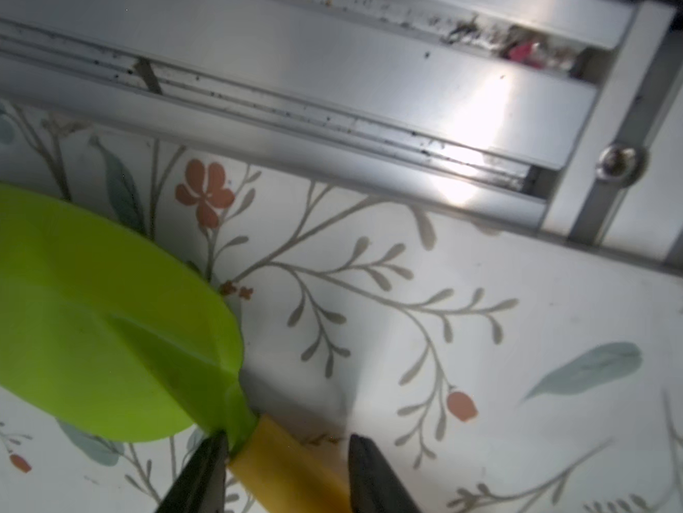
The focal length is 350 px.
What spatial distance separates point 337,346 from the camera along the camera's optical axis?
3.93 inches

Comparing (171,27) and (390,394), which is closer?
(171,27)

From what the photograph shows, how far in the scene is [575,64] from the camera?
105 mm

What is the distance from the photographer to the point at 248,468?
91 mm

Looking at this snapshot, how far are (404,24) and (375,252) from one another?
0.184 feet

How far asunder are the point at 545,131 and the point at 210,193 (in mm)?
90

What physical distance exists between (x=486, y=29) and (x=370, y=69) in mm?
33

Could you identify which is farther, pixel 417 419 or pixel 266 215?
pixel 417 419

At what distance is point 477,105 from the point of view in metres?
0.097

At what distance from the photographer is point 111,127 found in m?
0.080

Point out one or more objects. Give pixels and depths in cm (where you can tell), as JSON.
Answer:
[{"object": "yellow handle", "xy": [293, 480]}, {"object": "aluminium frame rail", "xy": [293, 78], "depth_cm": 9.0}, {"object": "green shovel", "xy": [52, 308]}]

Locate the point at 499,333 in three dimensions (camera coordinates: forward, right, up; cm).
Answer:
(10.2, 4.2, -2.0)

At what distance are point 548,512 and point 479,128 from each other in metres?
0.114

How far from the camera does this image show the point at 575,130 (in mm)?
103

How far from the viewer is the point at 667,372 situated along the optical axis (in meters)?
0.109

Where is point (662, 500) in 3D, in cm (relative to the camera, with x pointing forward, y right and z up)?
(12.1, 9.6, -7.0)

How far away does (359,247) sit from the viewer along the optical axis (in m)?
0.093

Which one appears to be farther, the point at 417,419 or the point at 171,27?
the point at 417,419
